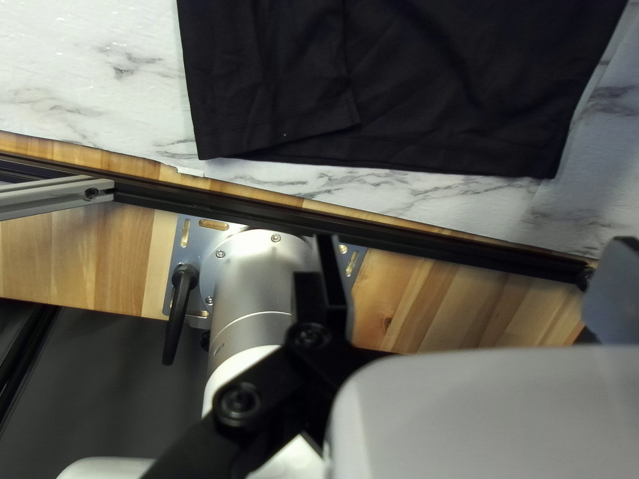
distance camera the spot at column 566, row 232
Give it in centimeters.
The spot at column 566, row 232 sits about 49.5 centimeters away.

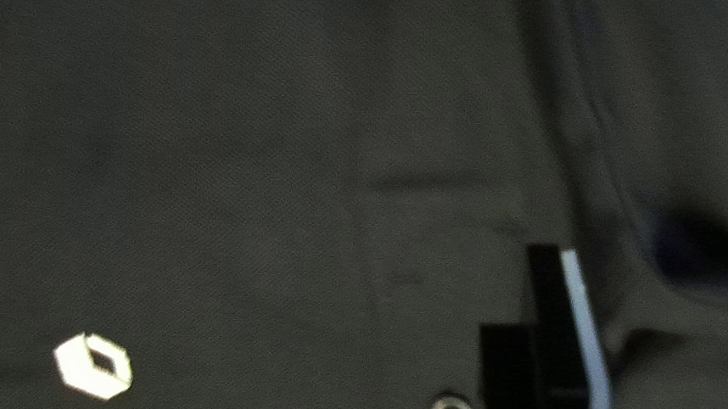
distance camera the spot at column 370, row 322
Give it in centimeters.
The spot at column 370, row 322 sits about 23.3 centimeters away.

